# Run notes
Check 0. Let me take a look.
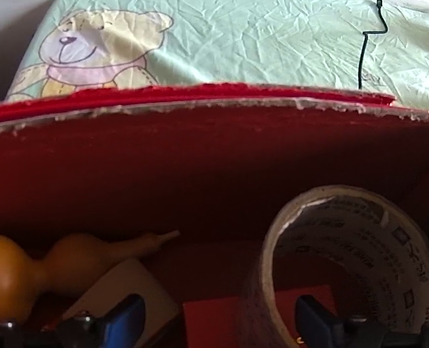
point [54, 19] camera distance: 39.3 cm
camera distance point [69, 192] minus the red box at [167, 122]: 3.0 cm
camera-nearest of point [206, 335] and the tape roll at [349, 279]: point [206, 335]
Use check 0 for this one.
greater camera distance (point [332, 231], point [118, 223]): point [118, 223]
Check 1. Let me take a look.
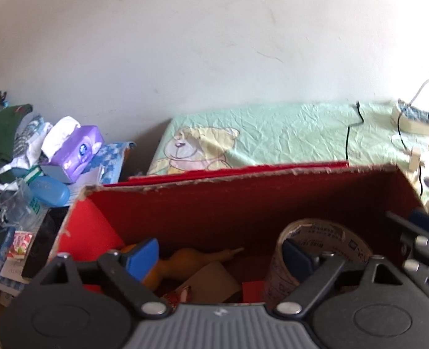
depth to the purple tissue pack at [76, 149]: 45.5 cm
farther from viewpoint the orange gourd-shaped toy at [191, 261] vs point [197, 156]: point [197, 156]
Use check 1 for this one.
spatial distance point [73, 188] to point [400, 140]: 72.7 cm
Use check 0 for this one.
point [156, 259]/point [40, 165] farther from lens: point [156, 259]
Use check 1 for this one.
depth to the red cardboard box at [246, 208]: 20.3 cm
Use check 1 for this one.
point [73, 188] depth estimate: 43.5 cm
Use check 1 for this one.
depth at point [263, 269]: 24.0 cm
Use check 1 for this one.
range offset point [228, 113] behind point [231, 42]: 8.9 cm
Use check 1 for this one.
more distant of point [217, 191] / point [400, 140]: point [400, 140]
